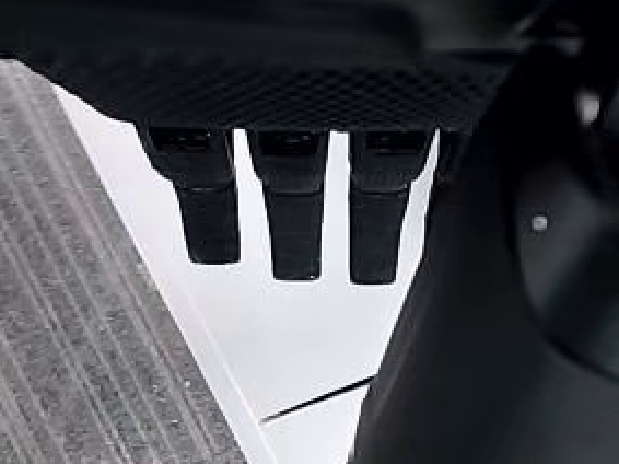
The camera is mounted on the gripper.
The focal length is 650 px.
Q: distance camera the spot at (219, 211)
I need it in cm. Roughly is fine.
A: 14 cm.
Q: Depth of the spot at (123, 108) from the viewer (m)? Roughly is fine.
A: 0.08 m.
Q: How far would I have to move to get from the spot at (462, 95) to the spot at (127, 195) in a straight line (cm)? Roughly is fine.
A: 55 cm.
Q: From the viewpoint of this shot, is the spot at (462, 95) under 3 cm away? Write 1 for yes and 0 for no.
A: 0
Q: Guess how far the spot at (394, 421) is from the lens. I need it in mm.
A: 62 mm.
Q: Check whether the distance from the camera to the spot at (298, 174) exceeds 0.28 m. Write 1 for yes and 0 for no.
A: 0
